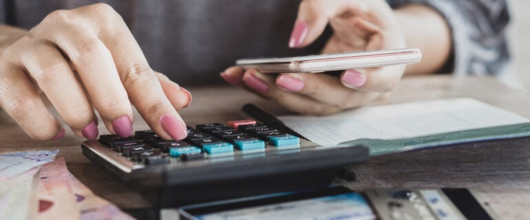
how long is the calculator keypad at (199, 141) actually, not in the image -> about 0.120 m
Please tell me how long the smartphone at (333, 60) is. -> about 0.124 m
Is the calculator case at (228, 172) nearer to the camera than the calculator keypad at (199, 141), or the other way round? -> the calculator case
